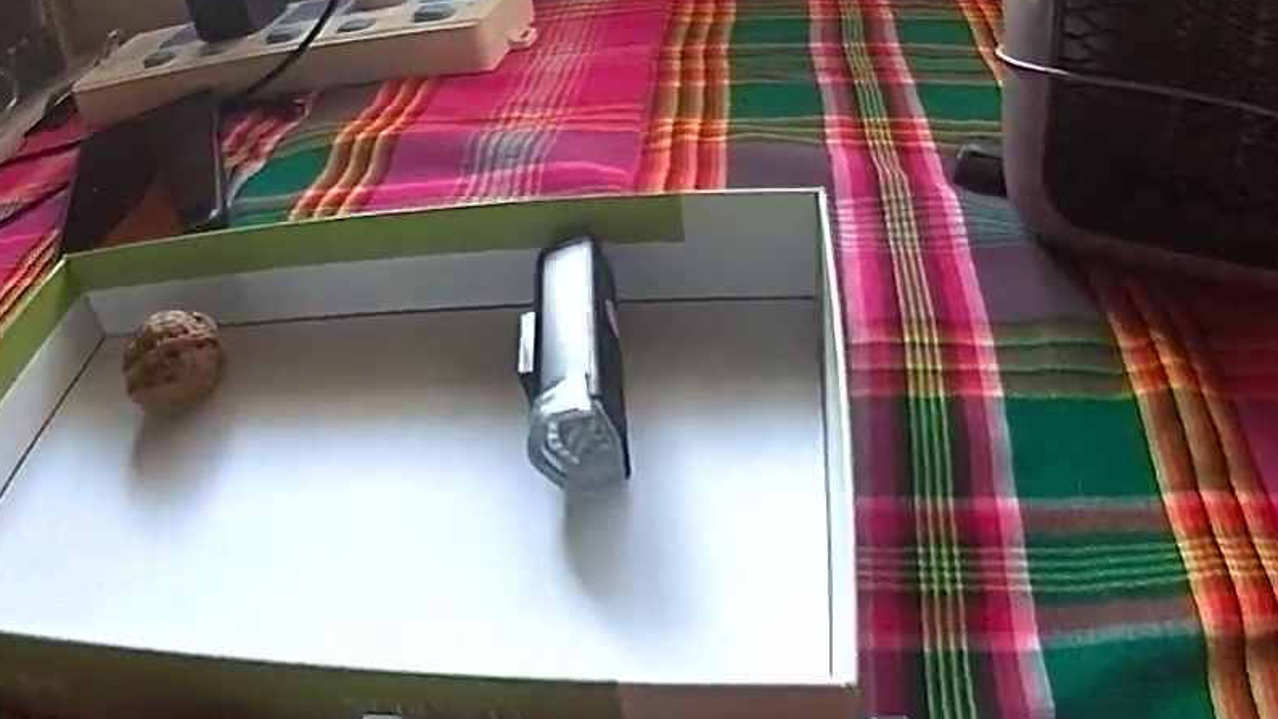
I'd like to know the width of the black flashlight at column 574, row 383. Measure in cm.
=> Approximately 2.6 centimetres.
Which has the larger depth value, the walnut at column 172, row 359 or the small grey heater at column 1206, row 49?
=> The walnut is further away.
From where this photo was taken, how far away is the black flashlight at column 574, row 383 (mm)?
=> It's 215 millimetres away.
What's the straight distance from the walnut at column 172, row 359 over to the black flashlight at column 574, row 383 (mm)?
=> Straight line: 123 millimetres.
